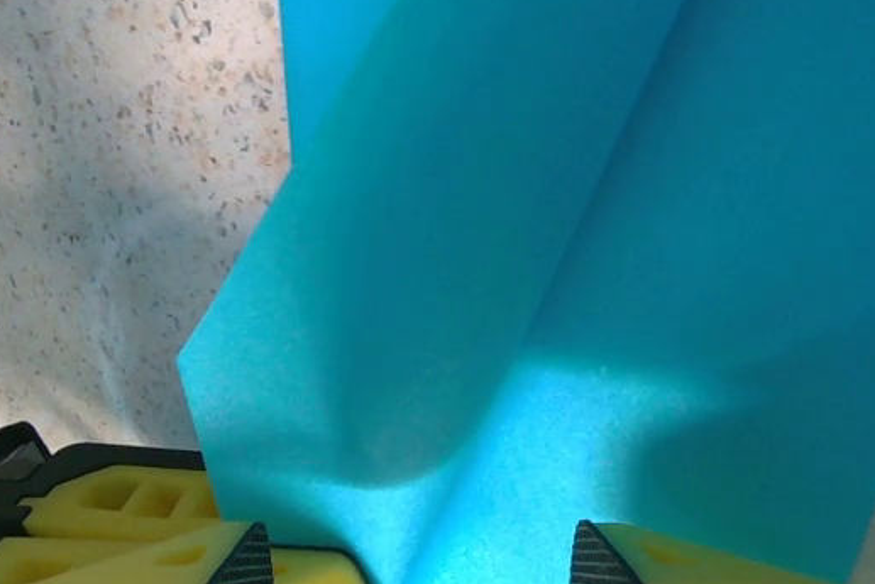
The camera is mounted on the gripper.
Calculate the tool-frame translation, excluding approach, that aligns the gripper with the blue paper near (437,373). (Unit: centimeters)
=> right by 0.2; up by 2.0
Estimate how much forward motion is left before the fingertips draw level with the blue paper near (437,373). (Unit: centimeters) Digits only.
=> 1.6
